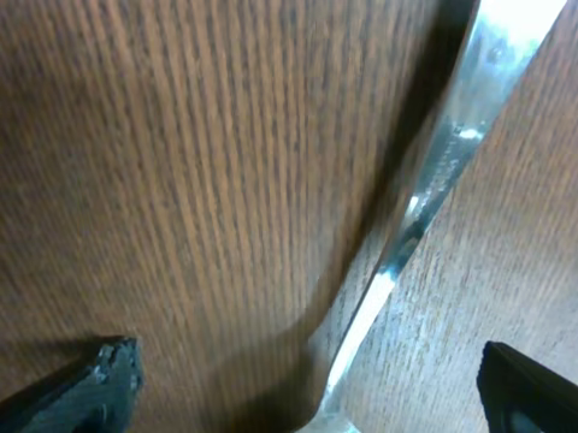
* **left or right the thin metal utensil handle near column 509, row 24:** right
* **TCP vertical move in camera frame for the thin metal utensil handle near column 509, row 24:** up
